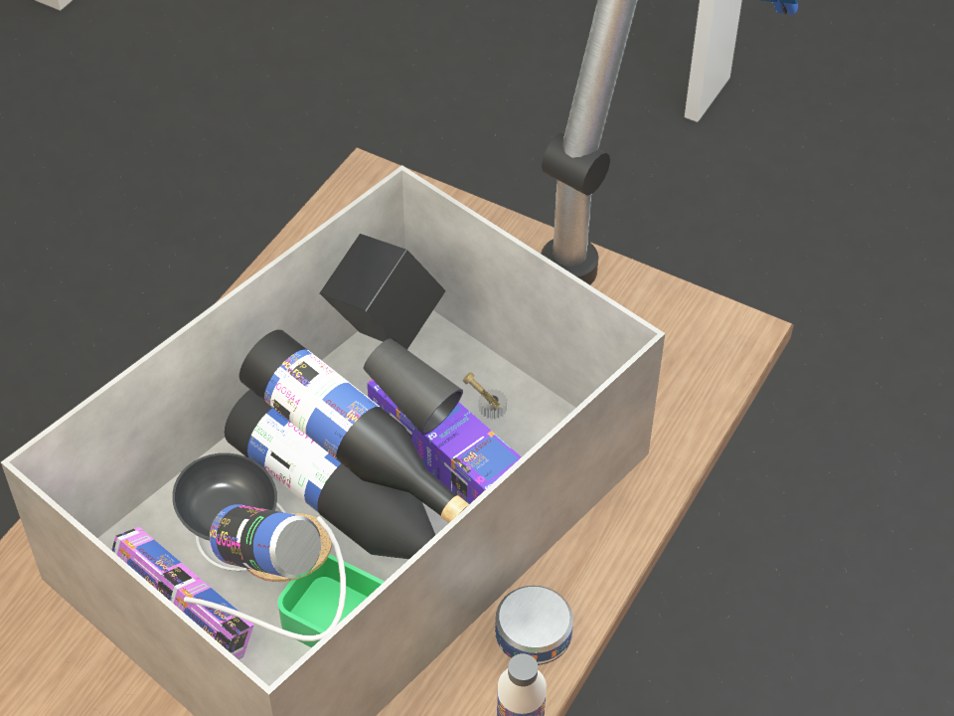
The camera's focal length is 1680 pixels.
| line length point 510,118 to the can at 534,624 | 1.83 m |
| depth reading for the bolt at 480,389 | 2.03 m |
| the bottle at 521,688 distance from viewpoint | 1.69 m |
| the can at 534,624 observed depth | 1.83 m |
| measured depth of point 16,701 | 1.80 m |
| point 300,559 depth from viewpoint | 1.76 m |
